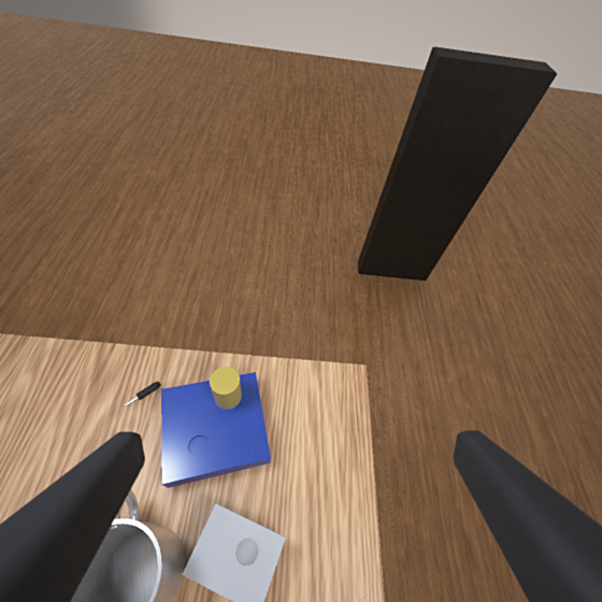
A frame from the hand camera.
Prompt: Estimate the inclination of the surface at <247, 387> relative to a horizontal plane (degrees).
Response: 1

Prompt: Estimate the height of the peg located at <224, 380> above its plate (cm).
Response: 5

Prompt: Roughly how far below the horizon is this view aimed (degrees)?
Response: 54

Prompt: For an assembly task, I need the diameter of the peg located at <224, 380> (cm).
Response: 4

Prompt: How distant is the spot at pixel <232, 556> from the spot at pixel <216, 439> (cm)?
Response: 12

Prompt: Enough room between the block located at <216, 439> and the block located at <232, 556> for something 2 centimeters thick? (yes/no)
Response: yes

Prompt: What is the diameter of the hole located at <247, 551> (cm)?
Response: 2

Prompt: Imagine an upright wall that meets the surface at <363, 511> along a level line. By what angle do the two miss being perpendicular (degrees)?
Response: 0

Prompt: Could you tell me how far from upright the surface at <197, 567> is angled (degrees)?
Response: 90

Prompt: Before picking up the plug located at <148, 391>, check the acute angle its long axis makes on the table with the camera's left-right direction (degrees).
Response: 42

